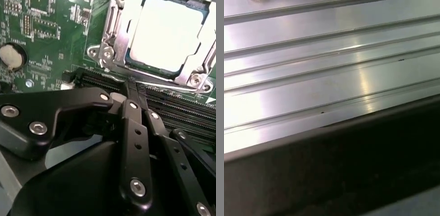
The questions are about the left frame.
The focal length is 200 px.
Hey, how wide's the cpu near (167, 29)? about 1.7 in
Who is nearer to the camera, the green motherboard near (34, 27) or the cpu near (167, 29)? the cpu
